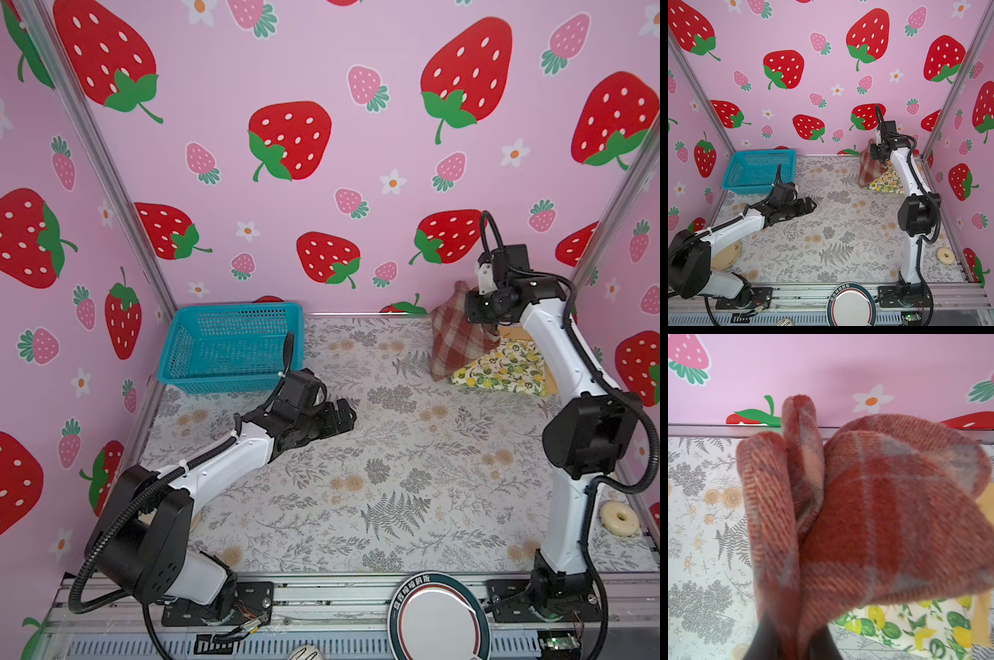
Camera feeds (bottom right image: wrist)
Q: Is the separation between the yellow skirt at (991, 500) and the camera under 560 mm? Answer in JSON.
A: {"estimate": true}
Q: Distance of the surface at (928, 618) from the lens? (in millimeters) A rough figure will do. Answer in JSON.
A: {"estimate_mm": 268}
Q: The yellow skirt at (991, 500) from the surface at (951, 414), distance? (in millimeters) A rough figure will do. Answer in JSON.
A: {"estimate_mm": 146}
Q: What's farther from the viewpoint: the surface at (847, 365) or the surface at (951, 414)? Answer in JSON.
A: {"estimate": "surface at (951, 414)"}
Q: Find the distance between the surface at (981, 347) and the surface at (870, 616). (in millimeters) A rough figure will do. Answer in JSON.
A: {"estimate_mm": 331}
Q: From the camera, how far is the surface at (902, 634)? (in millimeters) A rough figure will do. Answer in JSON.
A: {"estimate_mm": 261}
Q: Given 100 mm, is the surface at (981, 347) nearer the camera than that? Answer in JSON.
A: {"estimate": false}
